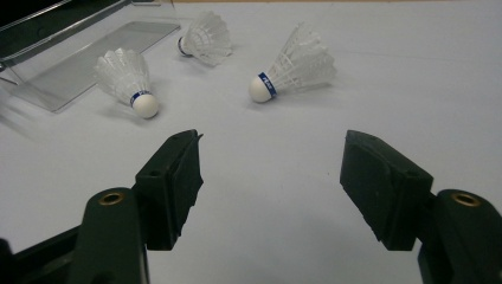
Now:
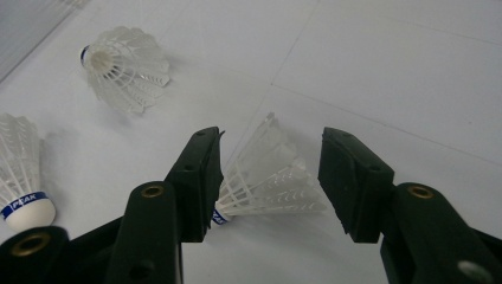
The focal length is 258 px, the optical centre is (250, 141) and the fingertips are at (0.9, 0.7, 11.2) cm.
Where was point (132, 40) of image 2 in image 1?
[211, 28]
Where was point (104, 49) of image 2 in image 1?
[192, 36]
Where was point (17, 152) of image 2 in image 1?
[137, 69]
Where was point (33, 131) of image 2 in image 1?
[145, 61]
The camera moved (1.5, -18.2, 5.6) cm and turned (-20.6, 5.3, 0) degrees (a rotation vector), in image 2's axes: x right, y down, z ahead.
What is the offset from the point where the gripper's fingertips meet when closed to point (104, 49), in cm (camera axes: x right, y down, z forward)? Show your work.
In image 1: (192, 36)
Lens distortion: small
Corrected for the turn = (192, 36) rotated by (20.6, -5.3, 0) degrees = (147, -104)
Disparity in y = -104 - 49 = -153 px
Pixels from centre = -104 - 141 = -245 px
Depth = (focal length * move down - pixels from centre * move ahead) / disparity = (258 * (-18.2) - (-245) * 5.6) / (-153) = (-4695.6 - (-1372)) / (-153) = -3323.6 / (-153) = 21.7 cm
Right of the camera = (x - centre x) * depth / focal length = (104 - 250) * 21.7 / 258 = -12.3 cm
Down from the camera = (y - centre y) * depth / focal length = (49 - 141) * 21.7 / 258 = -7.7 cm
Offset = (right, down, depth) - fingertips = (-12.3, -7.7, 21.7) - (0.9, 0.7, 11.2) = (-13.2, -8.4, 10.5) cm
Is that point where the fingertips would close? no
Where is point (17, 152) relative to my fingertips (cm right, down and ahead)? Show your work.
In image 1: (137, 69)
Lens distortion: small
Corrected for the turn = (137, 69) rotated by (20.6, -5.3, 0) degrees = (80, -56)
Disparity in y = -56 - 152 = -208 px
Pixels from centre = -56 - 141 = -197 px
Depth = (focal length * move down - pixels from centre * move ahead) / disparity = (258 * (-18.2) - (-197) * 5.6) / (-208) = (-4695.6 - (-1103.2)) / (-208) = -3592.4 / (-208) = 17.3 cm
Right of the camera ~ -15.8 cm
Down from the camera ~ 0.7 cm
Offset = (right, down, depth) - fingertips = (-15.8, 0.7, 17.3) - (0.9, 0.7, 11.2) = (-16.7, 0.0, 6.1) cm
Is that point where the fingertips would close? no
